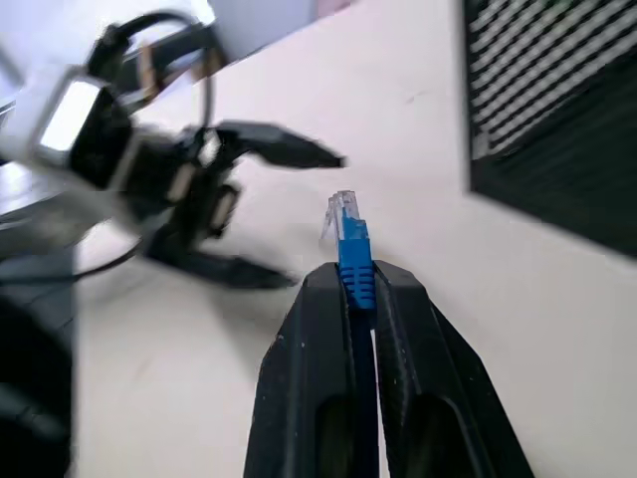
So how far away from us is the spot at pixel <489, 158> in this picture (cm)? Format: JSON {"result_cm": 25.0}
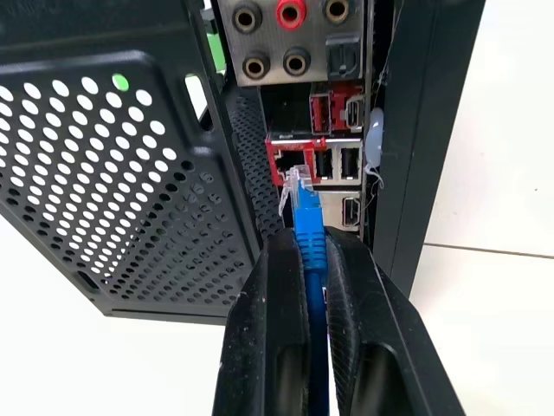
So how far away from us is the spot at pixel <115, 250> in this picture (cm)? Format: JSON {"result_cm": 17.2}
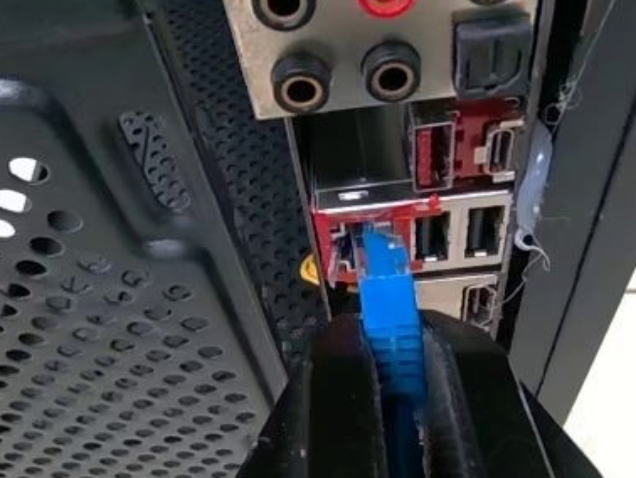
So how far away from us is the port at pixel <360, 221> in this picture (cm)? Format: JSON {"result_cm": 11.3}
